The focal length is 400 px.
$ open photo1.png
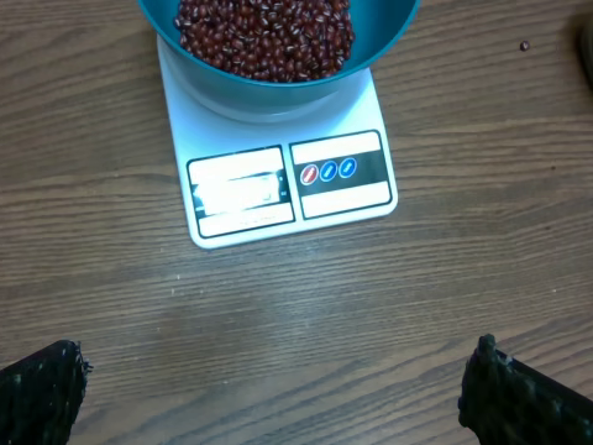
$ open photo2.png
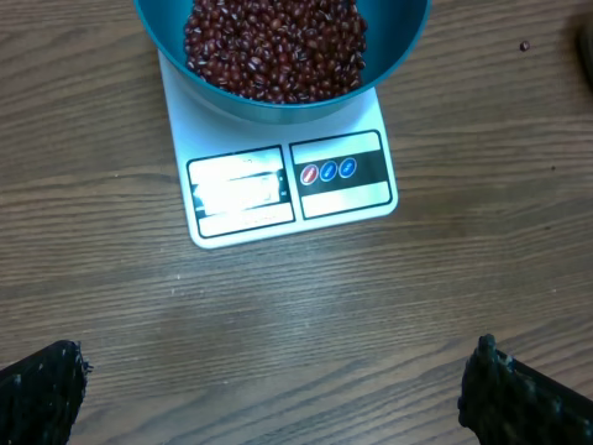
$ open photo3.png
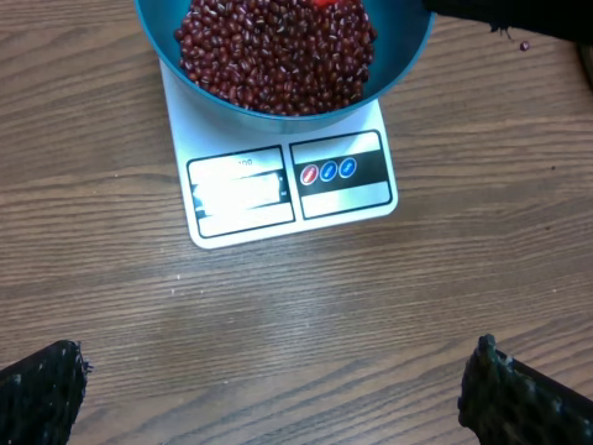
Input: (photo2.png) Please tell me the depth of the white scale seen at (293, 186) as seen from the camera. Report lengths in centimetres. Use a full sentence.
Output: Judging by eye, the white scale seen at (293, 186) is 28.8 cm from the camera.
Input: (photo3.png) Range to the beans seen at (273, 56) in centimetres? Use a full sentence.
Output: Judging by eye, the beans seen at (273, 56) are 26.0 cm from the camera.
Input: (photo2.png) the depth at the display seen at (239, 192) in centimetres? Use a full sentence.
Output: Along the camera's viewing axis, the display seen at (239, 192) is 28.2 cm out.
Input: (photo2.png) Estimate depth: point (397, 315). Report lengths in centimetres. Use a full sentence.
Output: The range from the camera to point (397, 315) is 30.0 cm.
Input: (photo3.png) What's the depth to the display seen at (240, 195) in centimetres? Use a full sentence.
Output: The depth of the display seen at (240, 195) is 28.2 cm.
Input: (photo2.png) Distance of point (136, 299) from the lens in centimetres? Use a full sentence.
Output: The camera's distance to point (136, 299) comes out to 27.7 cm.
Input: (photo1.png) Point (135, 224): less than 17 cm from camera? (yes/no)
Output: No.
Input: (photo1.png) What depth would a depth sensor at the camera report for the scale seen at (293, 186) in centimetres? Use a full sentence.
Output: Measured from the camera, the scale seen at (293, 186) is 28.6 cm away.
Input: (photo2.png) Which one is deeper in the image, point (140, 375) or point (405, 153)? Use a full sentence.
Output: From the camera's viewpoint, the farther of point (405, 153) and point (140, 375) is point (405, 153).
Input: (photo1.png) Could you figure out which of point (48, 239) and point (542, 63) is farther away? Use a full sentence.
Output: Of point (48, 239) and point (542, 63), the camera is farther from point (542, 63).
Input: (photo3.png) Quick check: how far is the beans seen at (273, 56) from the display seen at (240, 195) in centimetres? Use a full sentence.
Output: A straight line from the beans seen at (273, 56) to the display seen at (240, 195) would be 9.5 cm long.
